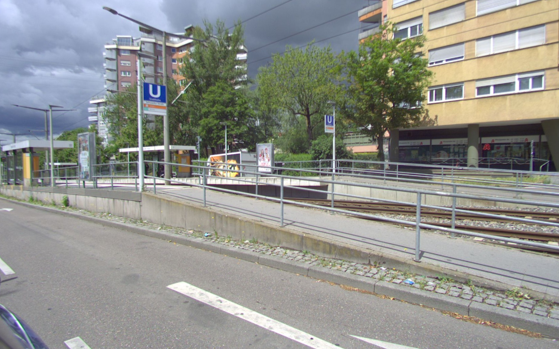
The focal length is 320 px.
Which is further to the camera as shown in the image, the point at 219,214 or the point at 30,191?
the point at 30,191

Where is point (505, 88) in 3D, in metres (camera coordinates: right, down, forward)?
(15.22, -5.66, 21.74)

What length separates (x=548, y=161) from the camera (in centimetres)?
2328

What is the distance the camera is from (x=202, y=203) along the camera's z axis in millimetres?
7913

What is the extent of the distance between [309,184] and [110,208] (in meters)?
9.00

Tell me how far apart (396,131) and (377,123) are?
4.76 m

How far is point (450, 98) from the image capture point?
79.8 feet

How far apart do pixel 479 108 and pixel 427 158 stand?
22.7 feet

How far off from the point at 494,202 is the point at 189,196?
10.5m

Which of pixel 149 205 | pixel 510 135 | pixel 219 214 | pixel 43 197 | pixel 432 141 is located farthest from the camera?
pixel 432 141

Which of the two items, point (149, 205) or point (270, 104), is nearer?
point (149, 205)

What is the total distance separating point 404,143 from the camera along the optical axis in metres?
29.6

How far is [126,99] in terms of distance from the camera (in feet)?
208

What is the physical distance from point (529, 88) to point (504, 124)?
166 inches

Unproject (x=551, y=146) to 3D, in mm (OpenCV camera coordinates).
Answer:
(17995, -1826, 21446)

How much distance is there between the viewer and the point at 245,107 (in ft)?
160

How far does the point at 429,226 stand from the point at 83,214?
11.3m

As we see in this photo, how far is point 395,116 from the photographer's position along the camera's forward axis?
932 inches

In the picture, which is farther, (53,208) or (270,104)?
(270,104)

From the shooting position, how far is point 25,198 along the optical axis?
20.3m

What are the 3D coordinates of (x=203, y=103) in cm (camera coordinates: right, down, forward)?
(-1287, -1155, 5390)

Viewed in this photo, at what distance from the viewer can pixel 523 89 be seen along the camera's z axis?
20.9 m

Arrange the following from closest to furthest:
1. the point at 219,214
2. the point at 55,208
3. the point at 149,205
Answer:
the point at 219,214, the point at 149,205, the point at 55,208
